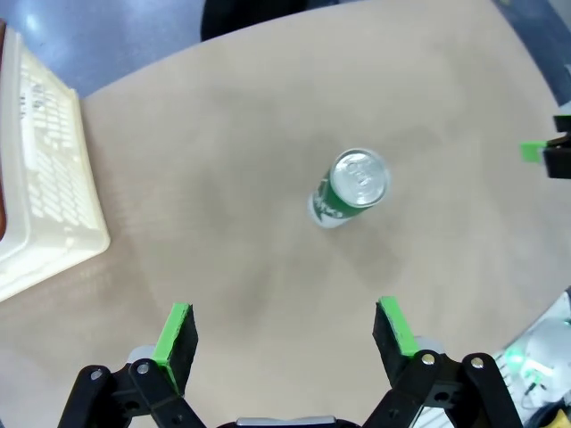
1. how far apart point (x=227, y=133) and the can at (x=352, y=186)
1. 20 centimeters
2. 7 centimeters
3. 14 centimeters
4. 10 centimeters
1
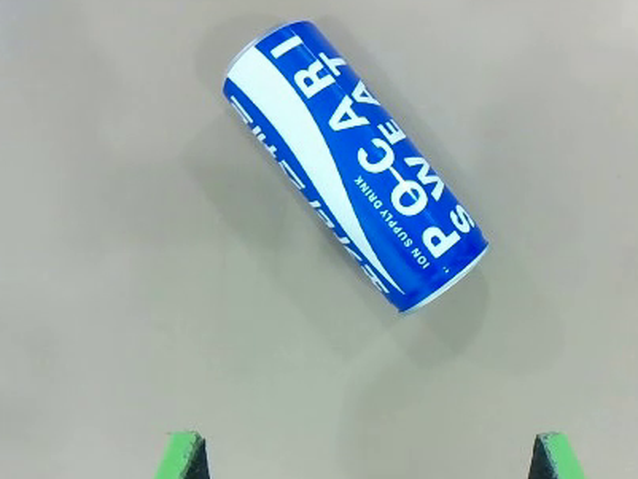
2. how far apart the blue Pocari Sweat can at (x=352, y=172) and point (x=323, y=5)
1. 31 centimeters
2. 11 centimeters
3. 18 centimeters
2
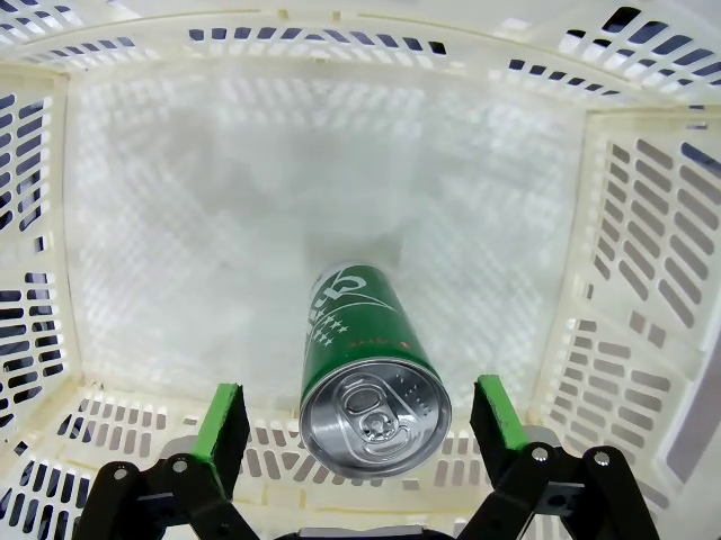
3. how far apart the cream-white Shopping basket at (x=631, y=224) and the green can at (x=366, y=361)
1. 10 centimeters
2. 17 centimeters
2
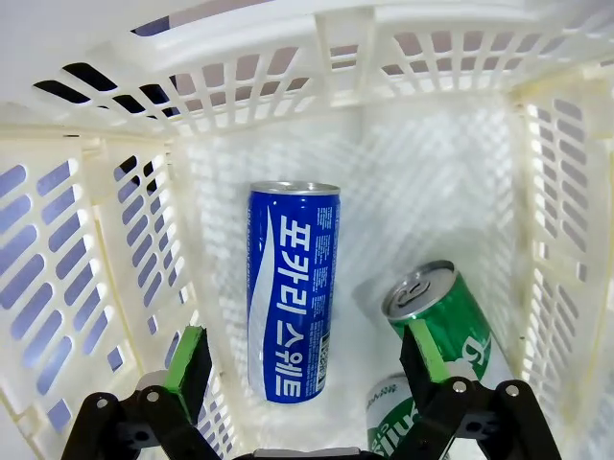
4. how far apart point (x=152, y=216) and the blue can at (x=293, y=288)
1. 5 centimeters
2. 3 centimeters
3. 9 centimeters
3
